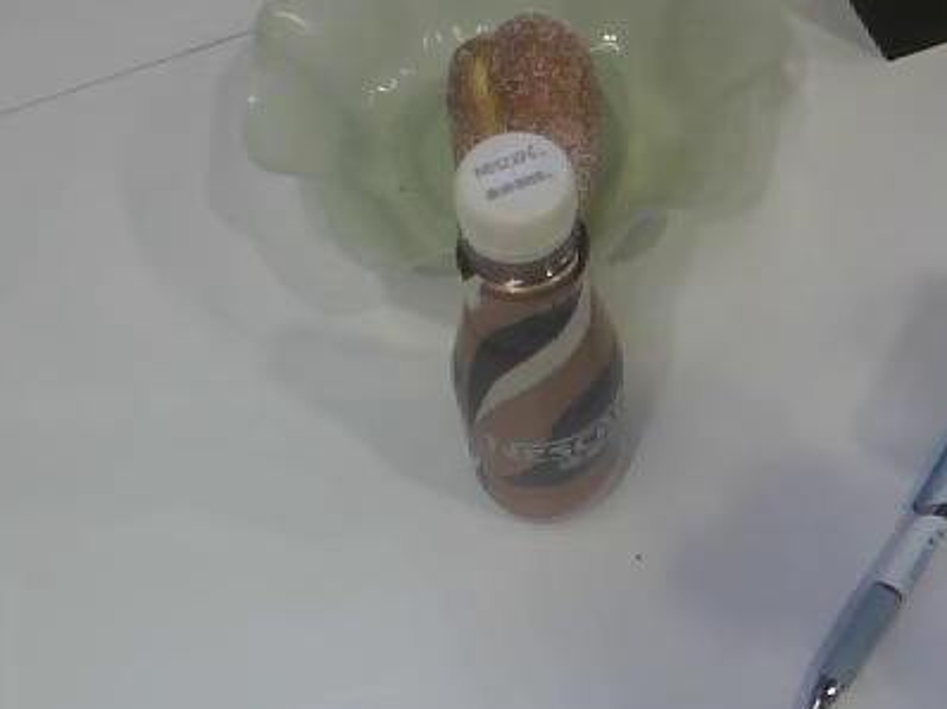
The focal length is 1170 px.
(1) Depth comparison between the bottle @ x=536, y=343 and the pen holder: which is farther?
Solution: pen holder
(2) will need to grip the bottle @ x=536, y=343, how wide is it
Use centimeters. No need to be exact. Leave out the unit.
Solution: 5
